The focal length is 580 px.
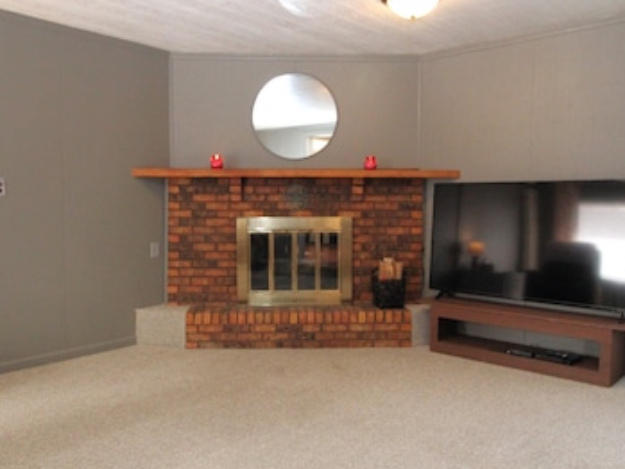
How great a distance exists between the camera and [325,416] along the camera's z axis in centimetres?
315

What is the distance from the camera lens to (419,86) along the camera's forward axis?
517cm

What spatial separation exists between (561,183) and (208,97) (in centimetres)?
285

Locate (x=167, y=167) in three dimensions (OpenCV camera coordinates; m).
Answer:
(-1.24, -0.57, 4.86)

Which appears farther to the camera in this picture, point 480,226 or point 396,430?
point 480,226

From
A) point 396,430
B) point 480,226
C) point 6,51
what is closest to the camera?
point 396,430

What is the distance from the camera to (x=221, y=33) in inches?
170

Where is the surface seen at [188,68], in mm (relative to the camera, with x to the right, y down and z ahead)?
(-1061, -1410, 4890)

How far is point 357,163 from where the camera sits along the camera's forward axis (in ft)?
16.8

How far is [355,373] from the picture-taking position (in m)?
3.97

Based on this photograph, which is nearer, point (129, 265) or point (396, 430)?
point (396, 430)

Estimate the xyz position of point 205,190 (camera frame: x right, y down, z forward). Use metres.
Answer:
(-0.91, -0.37, 4.79)

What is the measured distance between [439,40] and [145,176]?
2.59 meters

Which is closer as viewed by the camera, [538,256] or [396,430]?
[396,430]

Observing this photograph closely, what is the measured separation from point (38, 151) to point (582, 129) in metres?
3.92

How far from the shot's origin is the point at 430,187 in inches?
203

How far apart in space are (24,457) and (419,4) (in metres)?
3.22

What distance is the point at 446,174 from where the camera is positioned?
4846mm

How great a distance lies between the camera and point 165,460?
2552mm

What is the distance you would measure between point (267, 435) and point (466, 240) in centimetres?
246

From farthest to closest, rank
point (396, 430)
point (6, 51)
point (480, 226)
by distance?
point (480, 226), point (6, 51), point (396, 430)

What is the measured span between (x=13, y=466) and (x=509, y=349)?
3340 millimetres

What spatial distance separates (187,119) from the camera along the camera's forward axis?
492 cm
